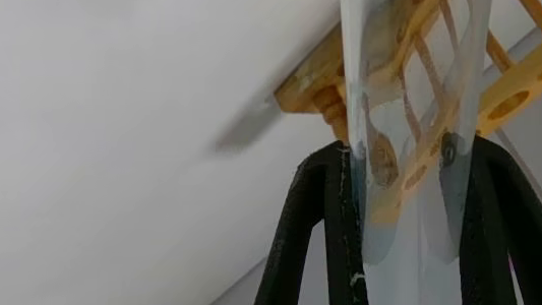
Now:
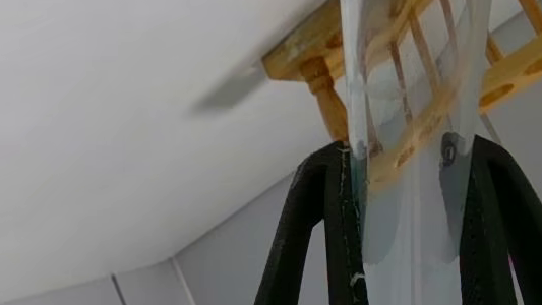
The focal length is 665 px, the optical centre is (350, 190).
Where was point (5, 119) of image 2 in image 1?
[23, 167]
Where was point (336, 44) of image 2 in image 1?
[342, 63]
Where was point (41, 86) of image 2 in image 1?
[56, 131]
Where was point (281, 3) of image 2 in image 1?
[288, 33]
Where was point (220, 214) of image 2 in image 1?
[247, 262]
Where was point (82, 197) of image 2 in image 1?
[107, 249]
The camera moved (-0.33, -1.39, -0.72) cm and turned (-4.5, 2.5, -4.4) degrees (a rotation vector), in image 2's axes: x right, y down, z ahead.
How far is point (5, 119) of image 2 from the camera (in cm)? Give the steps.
Match in image 1: (23, 167)
Lens distortion: small
Corrected for the turn = (23, 167) rotated by (4.5, -2.5, 4.4) degrees = (-12, 86)
Parallax in y = 86 - 119 = -33 px
Pixels from centre = 86 - 190 = -104 px
Depth = (focal length * move down - pixels from centre * move ahead) / parallax = (665 * (-1.39) - (-104) * (-0.72)) / (-33) = (-924.35 - 74.88) / (-33) = -999.23 / (-33) = 30.3 cm
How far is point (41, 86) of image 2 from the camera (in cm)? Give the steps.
Match in image 1: (56, 131)
Lens distortion: small
Corrected for the turn = (56, 131) rotated by (4.5, -2.5, 4.4) degrees = (25, 52)
Parallax in y = 52 - 86 = -34 px
Pixels from centre = 52 - 190 = -138 px
Depth = (focal length * move down - pixels from centre * move ahead) / parallax = (665 * (-1.39) - (-138) * (-0.72)) / (-34) = (-924.35 - 99.36) / (-34) = -1023.71 / (-34) = 30.1 cm
